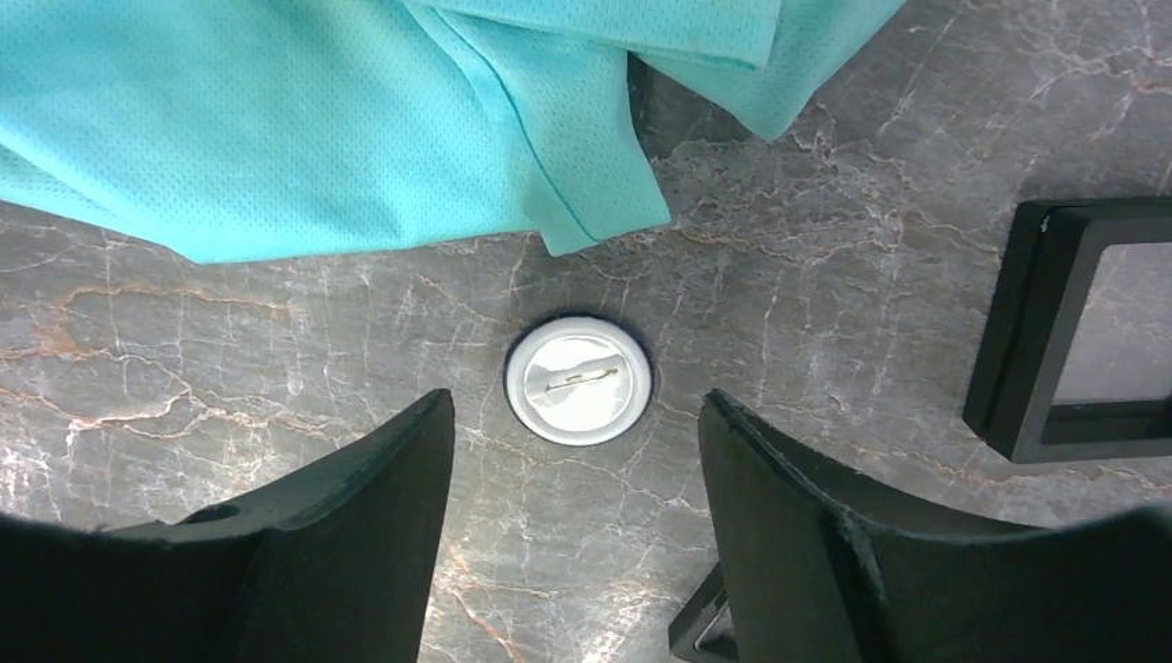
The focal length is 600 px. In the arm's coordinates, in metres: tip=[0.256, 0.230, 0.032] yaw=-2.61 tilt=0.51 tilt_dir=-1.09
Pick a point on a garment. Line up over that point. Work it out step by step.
Garment: at (246, 130)
Spot straight below the gripper: (575, 363)
Error right in the picture ≈ -0.075 m
Error up in the picture ≈ 0.064 m
Picture right, in the arm's axes = (cos(yaw), sin(yaw)) = (cos(-2.61), sin(-2.61)) = (-0.862, -0.507)
Picture up, in the arm's axes = (-sin(yaw), cos(yaw)) = (0.507, -0.862)
Move = error right × picture right + error up × picture up = -0.075 × (-0.862, -0.507) + 0.064 × (0.507, -0.862) = (0.097, -0.017) m
Target = tip + move = (0.256, 0.230) + (0.097, -0.017) = (0.353, 0.213) m
Length of the move = √(0.097² + (-0.017)²) = 0.098 m
Already lined up (within 0.02 m)? 0.098 ≥ 0.02, so no
